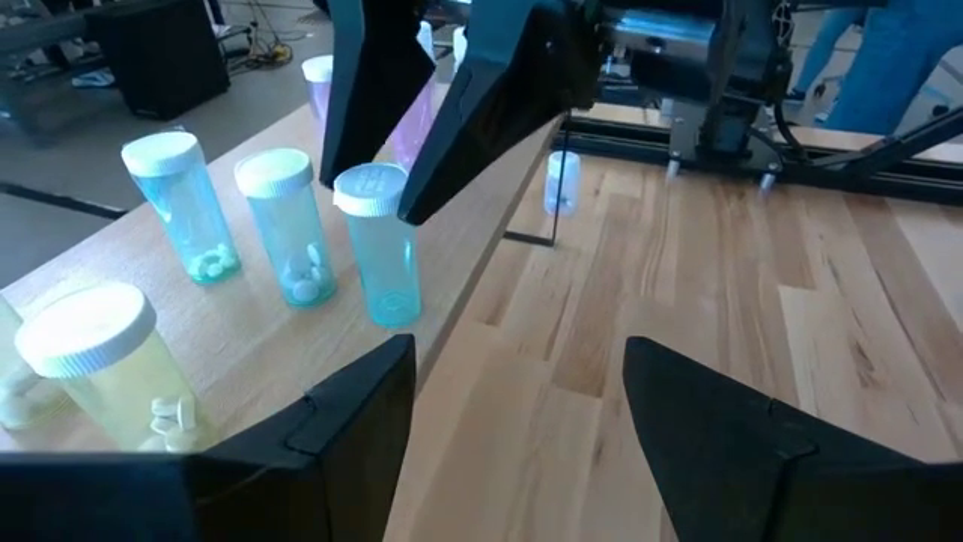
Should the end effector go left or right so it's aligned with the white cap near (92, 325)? Left!
